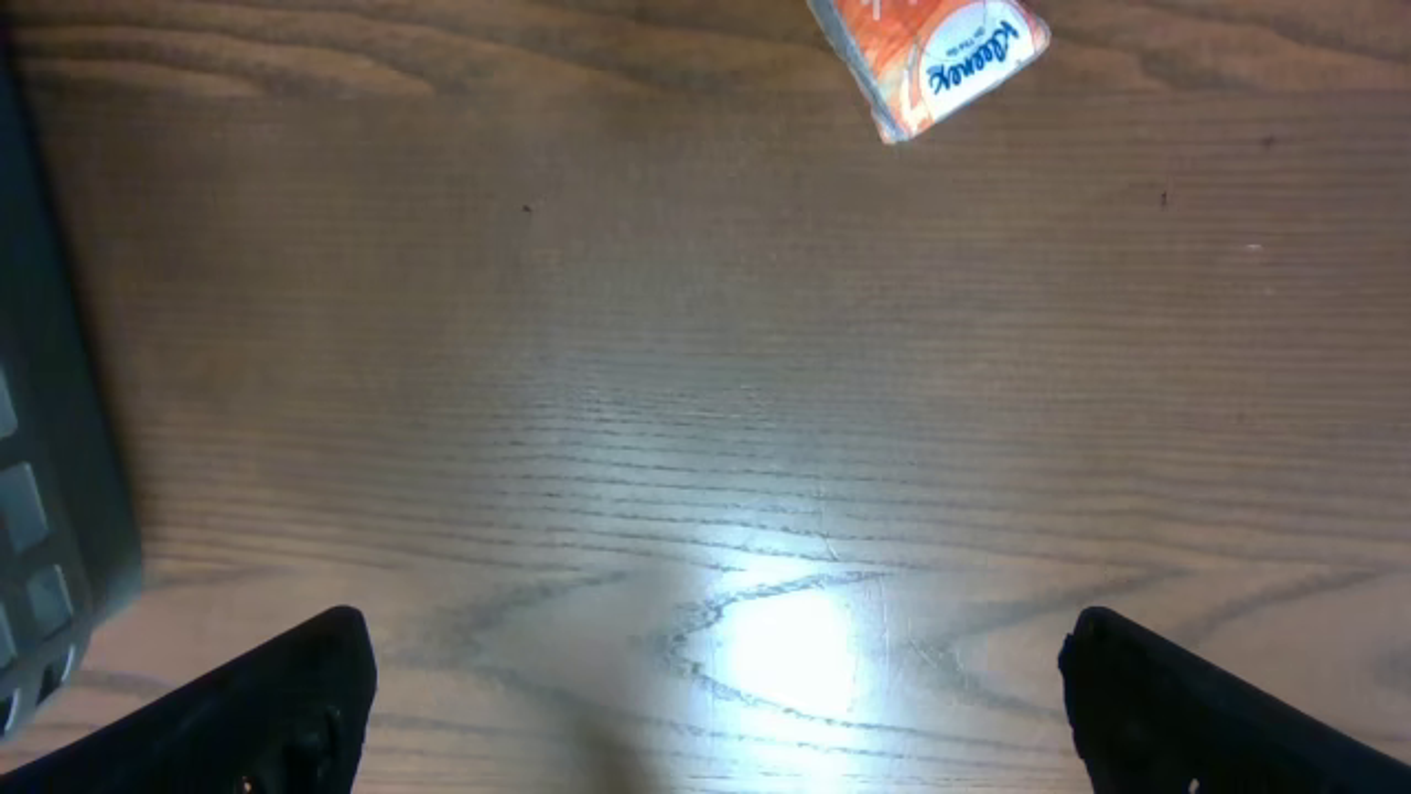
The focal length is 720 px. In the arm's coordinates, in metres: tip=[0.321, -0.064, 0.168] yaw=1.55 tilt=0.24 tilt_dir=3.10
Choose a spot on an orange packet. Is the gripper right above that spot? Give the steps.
Orange packet: at (927, 54)
Spot straight below the gripper: (705, 386)
Offset right in the image ≈ 0.064 m
Offset up in the image ≈ 0.107 m
Image right, in the arm's axes = (cos(yaw), sin(yaw)) = (cos(1.55), sin(1.55)) = (0.021, 1.000)
Image up, in the arm's axes = (-sin(yaw), cos(yaw)) = (-1.000, 0.021)
Move = offset right × image right + offset up × image up = 0.064 × (0.021, 1.000) + 0.107 × (-1.000, 0.021) = (-0.106, 0.066) m
Target = tip + move = (0.321, -0.064) + (-0.106, 0.066) = (0.215, 0.002) m
Distance to move = √((-0.106)² + 0.066²) = 0.125 m
Lined up (within 0.02 m)? 0.125 ≥ 0.02, so no
